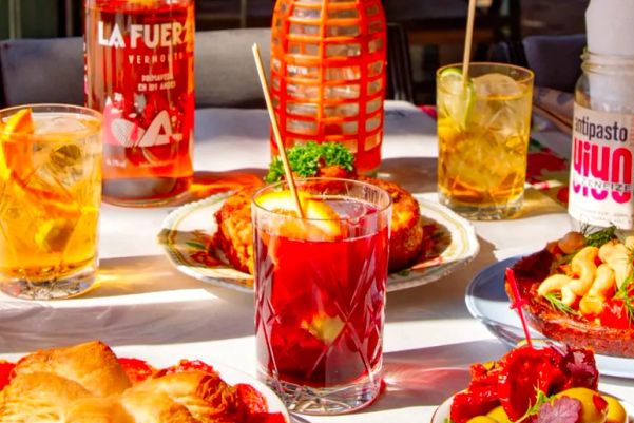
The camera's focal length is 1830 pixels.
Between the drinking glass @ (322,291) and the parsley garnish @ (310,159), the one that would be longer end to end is the drinking glass.
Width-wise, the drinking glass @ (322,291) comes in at 6.8 cm.
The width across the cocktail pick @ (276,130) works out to 0.4 cm.
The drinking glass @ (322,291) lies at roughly 96.8 cm from the camera.
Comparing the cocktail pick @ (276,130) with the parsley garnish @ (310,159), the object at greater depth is the parsley garnish.
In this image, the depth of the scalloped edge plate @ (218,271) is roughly 111.3 cm.
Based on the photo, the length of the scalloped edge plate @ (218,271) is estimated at 20.3 cm.
